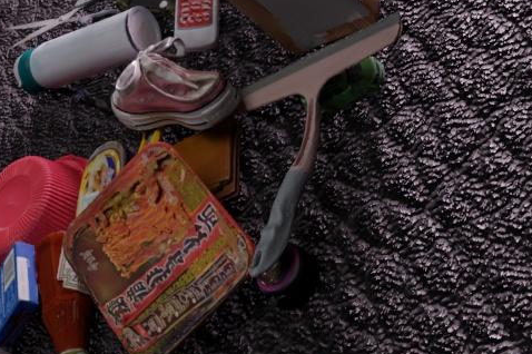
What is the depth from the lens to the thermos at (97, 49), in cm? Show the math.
Opposite edges: (16, 81), (159, 25)
True size across the view ≈ 20.5 cm
Apparent size = √((159 − 16)² + (81 − 25)²) = 154 px
Focal length ≈ 1020 px
Depth = focal length × true size ÷ apparent size = 1020 × 20.5 ÷ 154 = 135.8 cm
